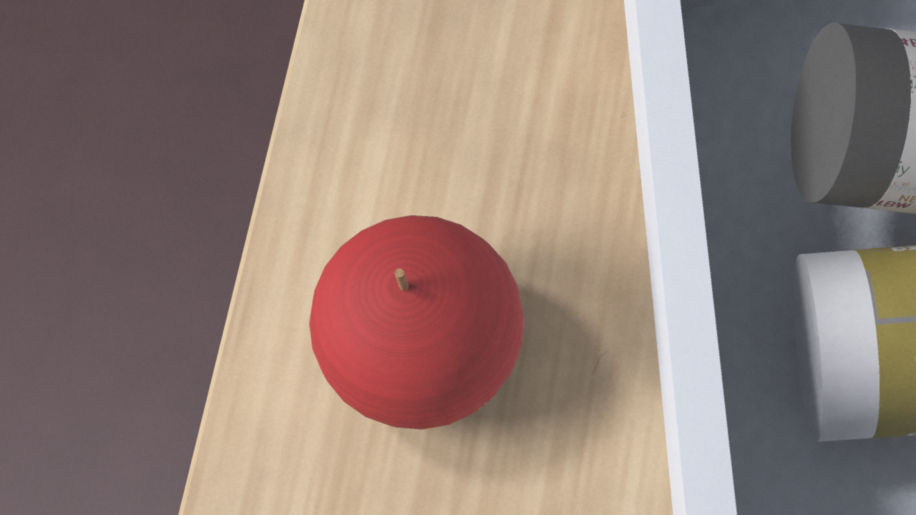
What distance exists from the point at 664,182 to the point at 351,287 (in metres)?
0.091

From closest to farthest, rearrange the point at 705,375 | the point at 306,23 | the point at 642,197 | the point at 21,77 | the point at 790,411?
the point at 705,375, the point at 790,411, the point at 642,197, the point at 306,23, the point at 21,77

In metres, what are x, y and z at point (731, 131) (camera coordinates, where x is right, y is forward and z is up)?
(0.086, 0.529, 0.040)

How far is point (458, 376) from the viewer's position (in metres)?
0.463

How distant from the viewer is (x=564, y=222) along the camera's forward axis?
52.6cm

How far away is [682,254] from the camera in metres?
0.438

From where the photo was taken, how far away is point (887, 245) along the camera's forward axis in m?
0.510

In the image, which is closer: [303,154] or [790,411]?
[790,411]

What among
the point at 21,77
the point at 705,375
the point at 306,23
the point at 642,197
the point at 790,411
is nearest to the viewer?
the point at 705,375

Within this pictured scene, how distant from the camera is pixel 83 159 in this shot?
4.733ft

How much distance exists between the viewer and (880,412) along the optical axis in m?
0.451

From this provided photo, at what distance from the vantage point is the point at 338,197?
53.7 cm

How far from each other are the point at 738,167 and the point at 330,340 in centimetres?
14.4

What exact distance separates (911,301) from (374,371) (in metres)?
0.146

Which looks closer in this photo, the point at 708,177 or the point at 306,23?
the point at 708,177

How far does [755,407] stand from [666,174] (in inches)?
3.45

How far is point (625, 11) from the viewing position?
1.813ft

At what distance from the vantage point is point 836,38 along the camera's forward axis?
451mm

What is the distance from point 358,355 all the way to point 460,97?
118 mm

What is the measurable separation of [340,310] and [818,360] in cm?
13.1

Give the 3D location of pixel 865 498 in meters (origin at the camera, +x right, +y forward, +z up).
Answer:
(0.117, 0.481, -0.069)

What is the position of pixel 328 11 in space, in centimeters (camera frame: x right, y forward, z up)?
(-4.3, 56.4, 8.3)

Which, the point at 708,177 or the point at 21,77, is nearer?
the point at 708,177
